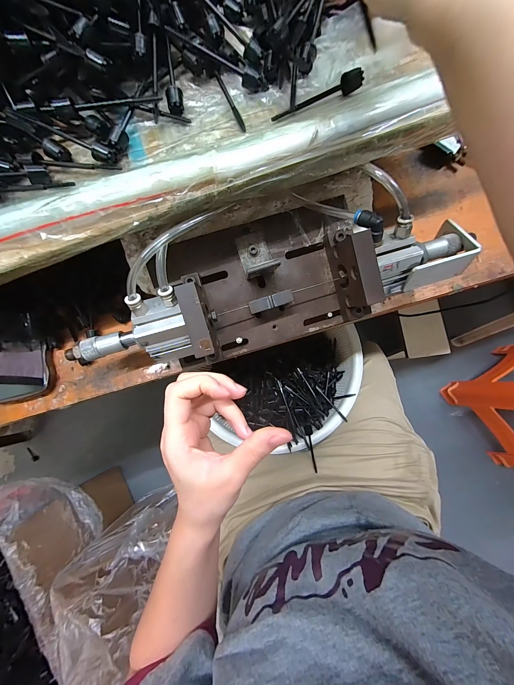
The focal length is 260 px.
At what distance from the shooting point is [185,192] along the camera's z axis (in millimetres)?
217

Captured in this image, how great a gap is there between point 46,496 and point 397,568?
85.4 centimetres

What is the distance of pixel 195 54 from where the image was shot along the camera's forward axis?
228mm

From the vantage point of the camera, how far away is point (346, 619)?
186 mm

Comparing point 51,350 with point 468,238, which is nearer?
point 468,238

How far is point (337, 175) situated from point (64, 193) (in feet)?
0.958

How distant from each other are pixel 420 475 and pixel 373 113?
48.8 cm

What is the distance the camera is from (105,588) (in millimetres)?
483

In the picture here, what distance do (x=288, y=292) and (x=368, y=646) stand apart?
283 millimetres

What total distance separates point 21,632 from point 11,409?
2.343 ft

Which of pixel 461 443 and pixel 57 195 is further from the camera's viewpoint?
pixel 461 443

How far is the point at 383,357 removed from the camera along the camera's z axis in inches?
22.99

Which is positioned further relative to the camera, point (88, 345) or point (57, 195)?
point (88, 345)

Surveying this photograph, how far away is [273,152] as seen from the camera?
0.214 m

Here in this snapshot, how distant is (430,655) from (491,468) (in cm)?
121.9

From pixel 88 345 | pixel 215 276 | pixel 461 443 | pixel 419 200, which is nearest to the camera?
pixel 88 345

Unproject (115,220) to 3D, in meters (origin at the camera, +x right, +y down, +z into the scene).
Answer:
(-0.121, -0.104, 0.218)

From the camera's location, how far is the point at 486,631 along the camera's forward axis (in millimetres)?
139

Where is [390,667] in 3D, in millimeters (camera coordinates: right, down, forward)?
(83, 201, 158)

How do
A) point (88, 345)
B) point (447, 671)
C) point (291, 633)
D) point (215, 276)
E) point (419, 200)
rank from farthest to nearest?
point (419, 200) → point (215, 276) → point (88, 345) → point (291, 633) → point (447, 671)

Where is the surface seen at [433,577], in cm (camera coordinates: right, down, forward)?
(11.9, 15.9, 17.3)

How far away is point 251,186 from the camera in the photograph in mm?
228

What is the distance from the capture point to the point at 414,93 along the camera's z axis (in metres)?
0.222
